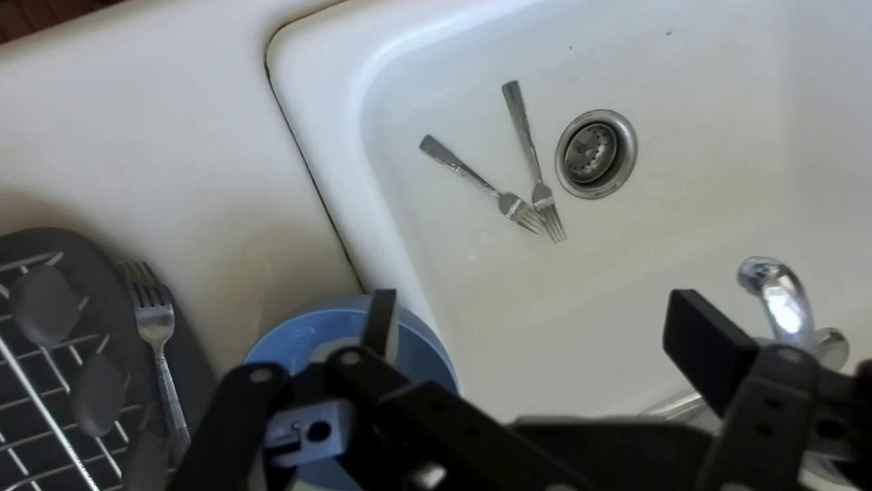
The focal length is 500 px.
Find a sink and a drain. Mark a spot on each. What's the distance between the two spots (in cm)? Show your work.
Sink: at (667, 226), depth: about 67.4 cm
Drain: at (597, 153), depth: about 63.3 cm
Offset across the image: about 14.0 cm
Depth offset = 67.4 - 63.3 = 4.1 cm
Straight-line distance = sqrt(offset across the image^2 + depth offset^2) = sqrt(14.0^2 + 4.1^2) = 14.6 cm
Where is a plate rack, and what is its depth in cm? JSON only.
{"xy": [48, 413], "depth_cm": 35.4}
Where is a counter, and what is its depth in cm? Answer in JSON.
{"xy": [158, 130], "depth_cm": 35.8}
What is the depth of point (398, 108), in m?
0.558
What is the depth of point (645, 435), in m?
0.092
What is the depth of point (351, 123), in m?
0.371
